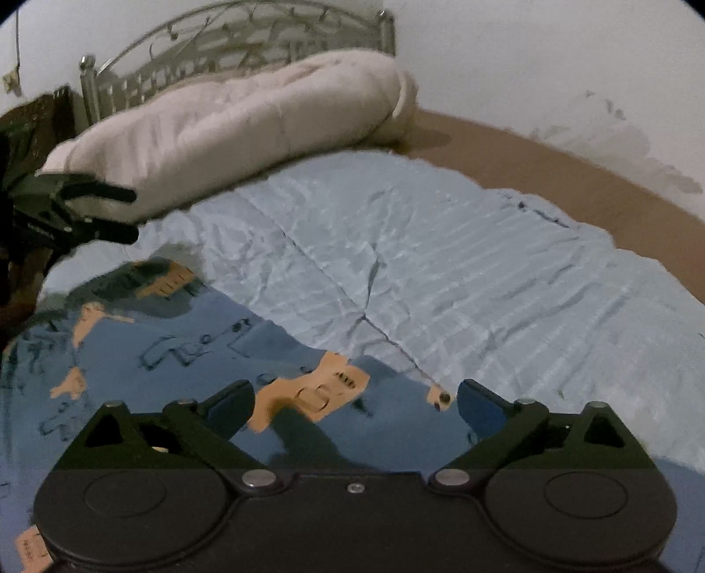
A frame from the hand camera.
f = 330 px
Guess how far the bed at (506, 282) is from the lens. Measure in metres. 0.258 metres
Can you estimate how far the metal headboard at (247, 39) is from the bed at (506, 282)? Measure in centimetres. 153.1 centimetres
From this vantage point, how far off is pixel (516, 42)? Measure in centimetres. 83.3 centimetres
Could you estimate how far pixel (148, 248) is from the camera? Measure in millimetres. 363 millimetres
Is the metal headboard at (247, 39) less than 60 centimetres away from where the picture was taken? no
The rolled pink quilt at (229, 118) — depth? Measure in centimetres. 45.9 centimetres
